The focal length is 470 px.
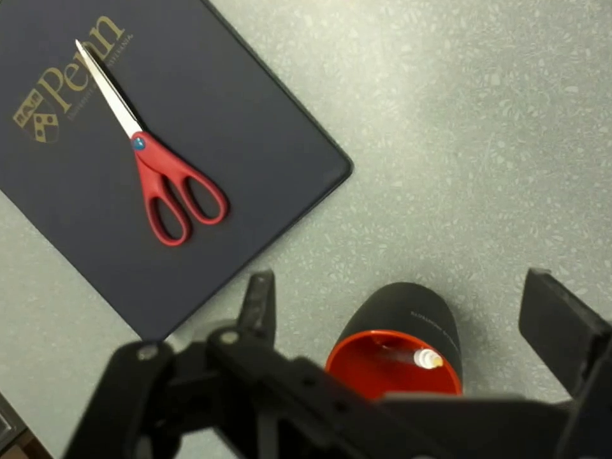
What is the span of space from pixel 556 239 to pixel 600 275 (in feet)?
0.12

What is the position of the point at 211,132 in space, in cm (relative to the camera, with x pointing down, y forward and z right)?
(-7.4, 35.6, -7.2)

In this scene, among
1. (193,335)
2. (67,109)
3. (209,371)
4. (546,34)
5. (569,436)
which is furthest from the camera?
(193,335)

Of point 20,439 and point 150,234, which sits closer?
point 150,234

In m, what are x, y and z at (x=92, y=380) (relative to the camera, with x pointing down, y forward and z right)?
(0.172, 0.533, -0.243)

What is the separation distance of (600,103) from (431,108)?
97 mm

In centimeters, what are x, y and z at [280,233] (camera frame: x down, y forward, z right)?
(0.3, 37.0, -2.0)

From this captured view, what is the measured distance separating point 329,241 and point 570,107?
0.18m

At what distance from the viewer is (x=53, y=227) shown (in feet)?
1.37

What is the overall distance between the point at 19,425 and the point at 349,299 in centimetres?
58.0

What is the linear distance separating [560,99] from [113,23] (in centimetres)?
31.5

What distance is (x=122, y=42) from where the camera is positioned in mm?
354

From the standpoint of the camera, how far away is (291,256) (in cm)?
38.5

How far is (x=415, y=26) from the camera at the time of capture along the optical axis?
0.966 feet

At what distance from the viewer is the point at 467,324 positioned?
0.36 meters

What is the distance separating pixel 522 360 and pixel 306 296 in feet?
0.57

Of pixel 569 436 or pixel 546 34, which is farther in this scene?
pixel 546 34

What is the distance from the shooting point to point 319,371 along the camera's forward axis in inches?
3.76

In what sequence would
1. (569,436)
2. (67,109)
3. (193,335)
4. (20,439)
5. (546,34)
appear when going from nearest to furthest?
(569,436) < (546,34) < (67,109) < (193,335) < (20,439)

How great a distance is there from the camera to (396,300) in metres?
0.32

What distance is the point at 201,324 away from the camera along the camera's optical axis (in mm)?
444

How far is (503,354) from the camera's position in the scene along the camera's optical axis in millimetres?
357
